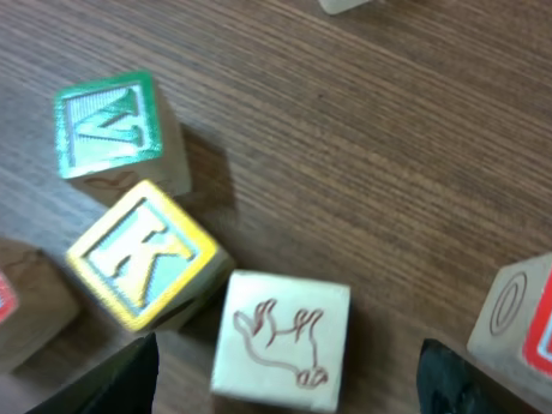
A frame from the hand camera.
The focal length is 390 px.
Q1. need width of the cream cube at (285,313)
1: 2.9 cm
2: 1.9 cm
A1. 1

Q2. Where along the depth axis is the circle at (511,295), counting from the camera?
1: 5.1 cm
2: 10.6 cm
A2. 2

